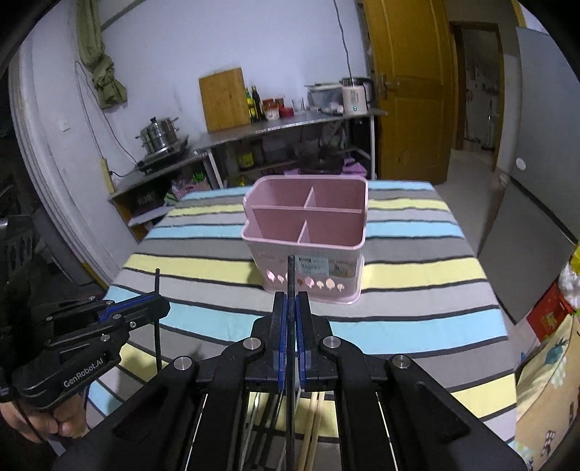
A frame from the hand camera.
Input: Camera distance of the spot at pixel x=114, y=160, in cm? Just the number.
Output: 115.1
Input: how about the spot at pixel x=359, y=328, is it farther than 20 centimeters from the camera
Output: yes
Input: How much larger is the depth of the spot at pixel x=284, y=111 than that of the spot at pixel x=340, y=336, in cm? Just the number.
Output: 107.3
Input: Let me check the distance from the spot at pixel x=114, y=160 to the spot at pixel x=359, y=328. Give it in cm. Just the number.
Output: 175.6
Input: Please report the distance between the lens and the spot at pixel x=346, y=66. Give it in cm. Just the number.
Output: 126.2
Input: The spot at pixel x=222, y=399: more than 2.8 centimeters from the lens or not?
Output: yes
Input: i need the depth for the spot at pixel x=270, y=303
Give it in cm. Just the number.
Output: 31.4
